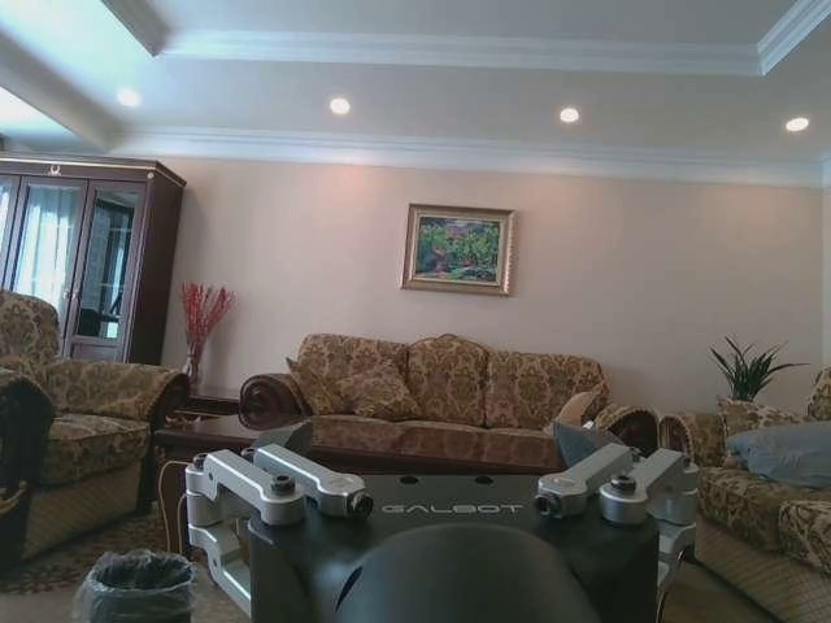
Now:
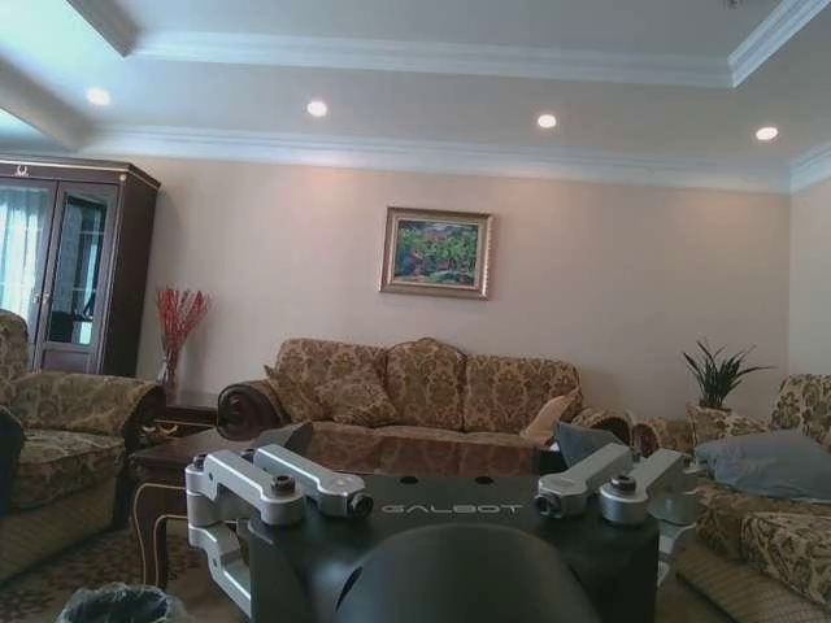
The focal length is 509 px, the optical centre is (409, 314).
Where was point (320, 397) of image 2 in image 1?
[341, 391]
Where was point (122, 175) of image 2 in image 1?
[150, 173]
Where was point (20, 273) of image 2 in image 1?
[51, 268]
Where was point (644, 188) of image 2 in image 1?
[669, 184]
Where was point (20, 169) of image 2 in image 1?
[53, 168]
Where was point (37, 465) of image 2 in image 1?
[65, 442]
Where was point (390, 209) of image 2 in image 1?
[411, 206]
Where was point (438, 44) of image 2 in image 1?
[460, 38]
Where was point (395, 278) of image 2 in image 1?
[416, 274]
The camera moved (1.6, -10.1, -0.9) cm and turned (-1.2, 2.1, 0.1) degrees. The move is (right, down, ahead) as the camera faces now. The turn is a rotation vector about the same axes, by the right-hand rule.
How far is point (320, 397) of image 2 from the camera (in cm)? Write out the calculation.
In image 1: (341, 391)
Lens distortion: small
With the camera's turn undone = (341, 391) rotated by (1.2, -2.1, -0.1) degrees = (322, 381)
Shift in y = 381 - 397 = -16 px
Pixels from centre = 381 - 314 = 67 px
Depth = (focal length × move down - pixels from centre × move ahead) / shift = (509 × (-10.1) - 67 × (-0.9)) / (-16) = (-5140.9 - (-60.3)) / (-16) = -5080.6 / (-16) = 317.5 cm
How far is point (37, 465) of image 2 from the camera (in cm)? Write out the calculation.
In image 1: (65, 442)
Lens distortion: small
With the camera's turn undone = (65, 442) rotated by (1.2, -2.1, -0.1) degrees = (39, 435)
Shift in y = 435 - 465 = -30 px
Pixels from centre = 435 - 314 = 121 px
Depth = (focal length × move down - pixels from centre × move ahead) / shift = (509 × (-10.1) - 121 × (-0.9)) / (-30) = (-5140.9 - (-108.9)) / (-30) = -5032 / (-30) = 167.7 cm
